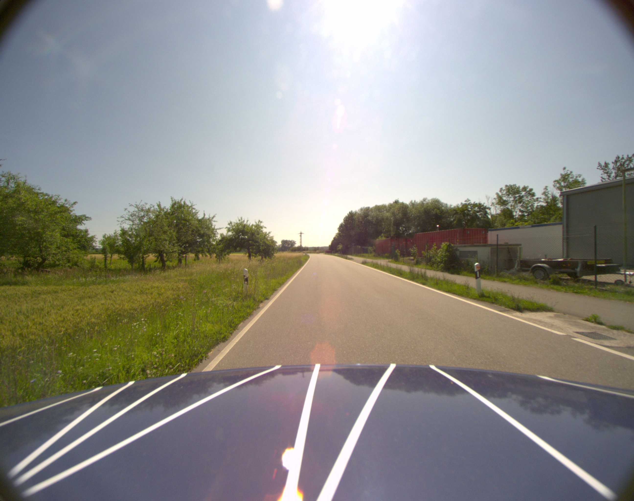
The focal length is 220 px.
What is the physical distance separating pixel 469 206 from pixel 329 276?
5342 centimetres

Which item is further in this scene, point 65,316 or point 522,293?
point 522,293

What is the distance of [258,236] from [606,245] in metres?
25.0

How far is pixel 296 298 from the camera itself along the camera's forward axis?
7921 millimetres

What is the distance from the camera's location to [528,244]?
57.4 feet

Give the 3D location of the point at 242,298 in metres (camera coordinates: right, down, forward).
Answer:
(-2.30, 1.38, 6.73)

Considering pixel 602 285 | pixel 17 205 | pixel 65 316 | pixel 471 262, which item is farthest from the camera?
pixel 17 205

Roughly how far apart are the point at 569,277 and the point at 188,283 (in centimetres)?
1570

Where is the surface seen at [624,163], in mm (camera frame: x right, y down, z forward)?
(47245, -13801, 34315)

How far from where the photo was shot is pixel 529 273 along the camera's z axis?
10.2m

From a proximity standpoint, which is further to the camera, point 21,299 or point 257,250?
point 257,250

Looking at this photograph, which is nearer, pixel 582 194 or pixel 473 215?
pixel 582 194

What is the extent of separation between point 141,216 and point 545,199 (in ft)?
204

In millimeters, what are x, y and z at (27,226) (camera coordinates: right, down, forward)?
(-17658, -1602, 13501)

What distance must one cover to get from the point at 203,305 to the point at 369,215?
218 feet

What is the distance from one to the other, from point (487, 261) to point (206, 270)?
1583 cm

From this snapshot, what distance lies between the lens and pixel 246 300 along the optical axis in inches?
257

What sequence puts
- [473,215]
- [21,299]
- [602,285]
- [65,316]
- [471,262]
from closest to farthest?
[65,316] → [21,299] → [602,285] → [471,262] → [473,215]

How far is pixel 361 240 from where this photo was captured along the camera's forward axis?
68.2 metres

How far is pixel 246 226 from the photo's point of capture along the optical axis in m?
24.8

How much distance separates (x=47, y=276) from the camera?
12.5 meters

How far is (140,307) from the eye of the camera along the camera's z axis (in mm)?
5212

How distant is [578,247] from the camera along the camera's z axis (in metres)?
13.1
